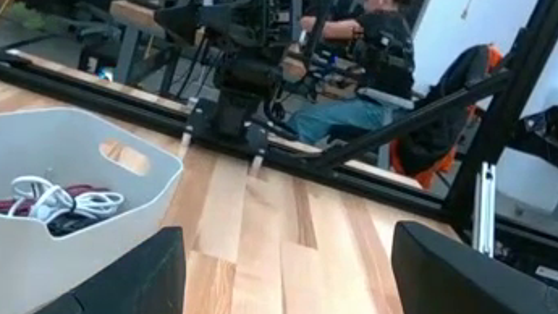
> what is distance between the bin @ column 8, row 271 and pixel column 201, row 138
It's about 46.2 centimeters.
> Can you tell how much farther the camera is from pixel column 101, row 54 than from the bin @ column 8, row 271?
235.4 centimeters farther.
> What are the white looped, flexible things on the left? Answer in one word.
Cables
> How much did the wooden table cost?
The photo can't show what the table cost.
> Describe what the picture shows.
A wooden tabletop with a pale container of cables on the left, black frame bars and equipment along the far edge, and a seated person in the background.
> Estimate the camera's range to pixel column 264, row 99.
Around 75.4 centimeters.
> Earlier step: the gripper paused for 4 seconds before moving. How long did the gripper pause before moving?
The gripper paused for 4 seconds.
